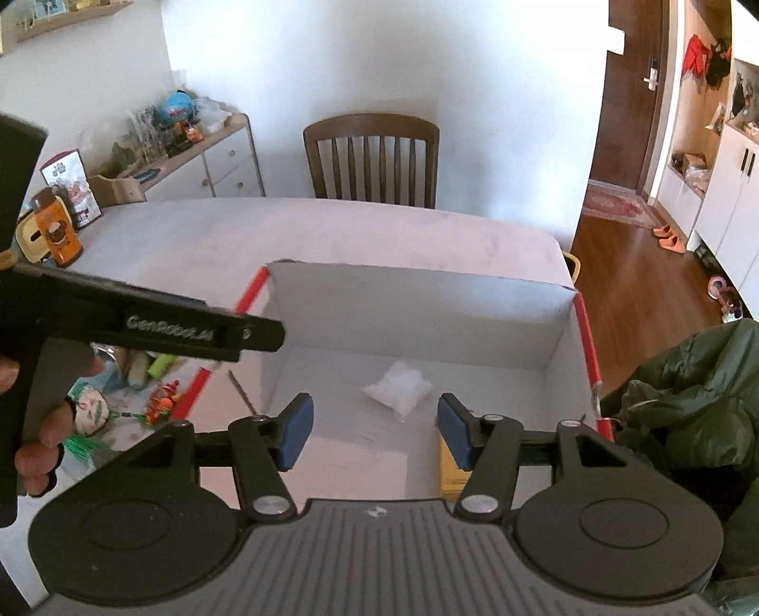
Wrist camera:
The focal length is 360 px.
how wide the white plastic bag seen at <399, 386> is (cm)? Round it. 5cm
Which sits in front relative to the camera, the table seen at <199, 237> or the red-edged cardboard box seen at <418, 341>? The red-edged cardboard box
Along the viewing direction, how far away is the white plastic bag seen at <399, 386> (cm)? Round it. 31cm
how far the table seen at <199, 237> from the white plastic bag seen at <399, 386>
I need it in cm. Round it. 49cm
